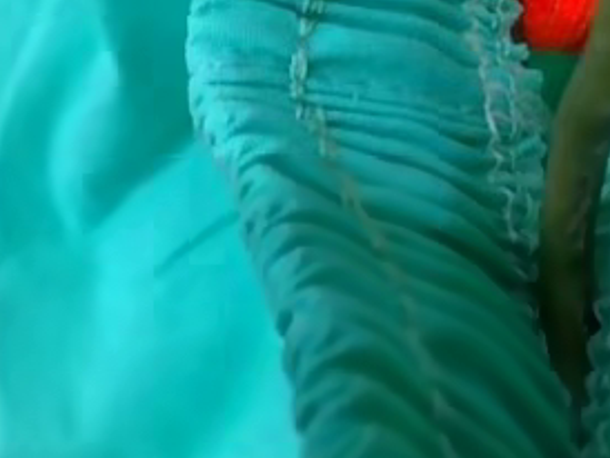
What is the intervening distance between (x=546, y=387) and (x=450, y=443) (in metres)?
0.011

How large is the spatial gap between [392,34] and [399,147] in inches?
0.48

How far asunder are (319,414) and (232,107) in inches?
1.12

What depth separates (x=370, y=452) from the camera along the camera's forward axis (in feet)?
0.191

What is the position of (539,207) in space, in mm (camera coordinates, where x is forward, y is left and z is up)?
(74, -20, 2)

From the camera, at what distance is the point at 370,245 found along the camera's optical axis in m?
0.068

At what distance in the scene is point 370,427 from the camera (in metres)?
0.059

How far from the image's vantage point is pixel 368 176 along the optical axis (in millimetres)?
73

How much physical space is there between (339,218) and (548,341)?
2.1cm

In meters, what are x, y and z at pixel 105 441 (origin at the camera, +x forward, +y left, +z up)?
(0.154, 0.032, -0.034)

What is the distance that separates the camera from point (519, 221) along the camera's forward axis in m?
0.074

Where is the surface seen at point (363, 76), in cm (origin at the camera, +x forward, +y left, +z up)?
(7.9, -0.5, 1.4)

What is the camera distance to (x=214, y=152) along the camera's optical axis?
0.076m

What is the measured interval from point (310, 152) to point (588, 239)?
0.080ft

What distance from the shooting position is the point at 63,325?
6.33 inches

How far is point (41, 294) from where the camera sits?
0.165 metres

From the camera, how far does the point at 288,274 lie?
66 millimetres
